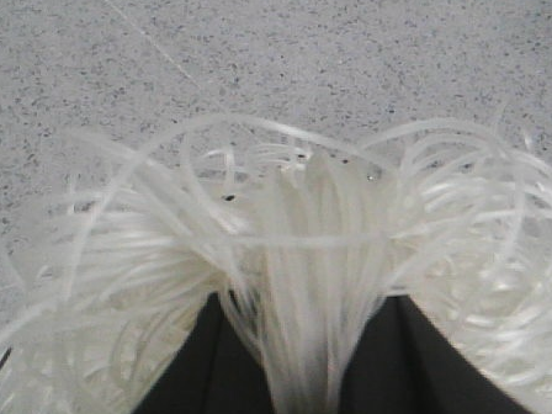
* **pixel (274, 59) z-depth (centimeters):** 29
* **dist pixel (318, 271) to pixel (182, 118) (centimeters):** 18
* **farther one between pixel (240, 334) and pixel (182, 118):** pixel (182, 118)
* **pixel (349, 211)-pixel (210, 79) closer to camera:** pixel (349, 211)
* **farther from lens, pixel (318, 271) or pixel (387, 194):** pixel (387, 194)
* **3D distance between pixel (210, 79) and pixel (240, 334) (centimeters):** 20
